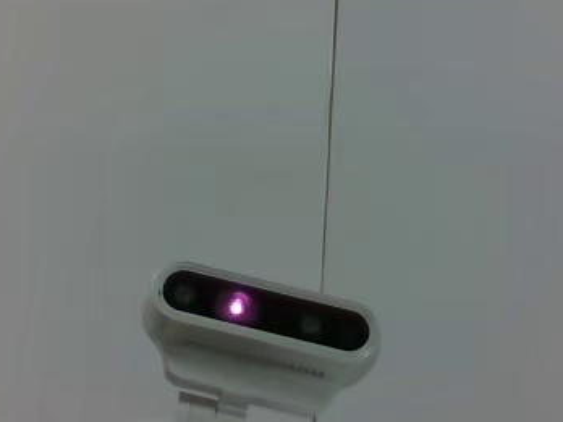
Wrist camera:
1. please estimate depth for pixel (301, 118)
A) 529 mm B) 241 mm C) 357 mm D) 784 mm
D
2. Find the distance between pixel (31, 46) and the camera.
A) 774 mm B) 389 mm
A
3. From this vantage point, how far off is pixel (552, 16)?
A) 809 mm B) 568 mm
A
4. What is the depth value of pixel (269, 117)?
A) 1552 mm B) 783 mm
B
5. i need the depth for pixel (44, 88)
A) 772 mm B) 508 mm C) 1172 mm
A
